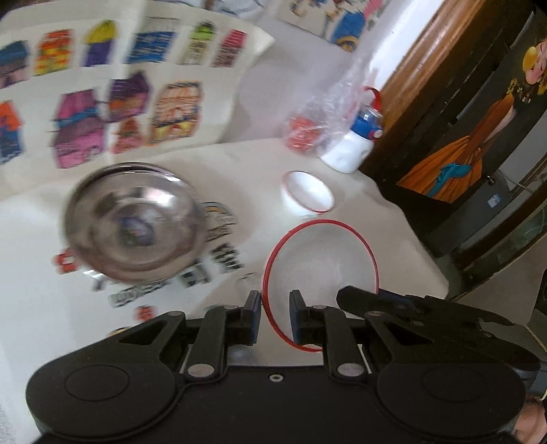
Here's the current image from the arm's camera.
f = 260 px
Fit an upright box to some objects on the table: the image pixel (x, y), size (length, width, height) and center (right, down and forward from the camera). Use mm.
- metal bowl: [133, 223]; [166, 148, 32]; [-154, -2, 256] mm

